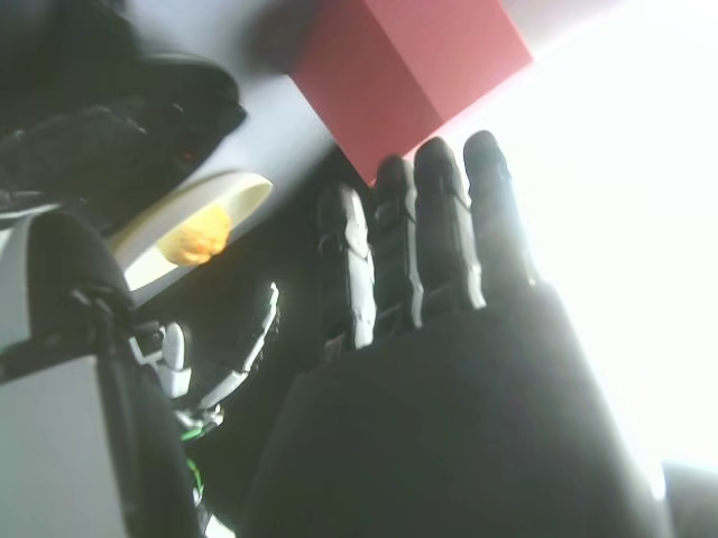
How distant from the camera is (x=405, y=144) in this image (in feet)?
0.730
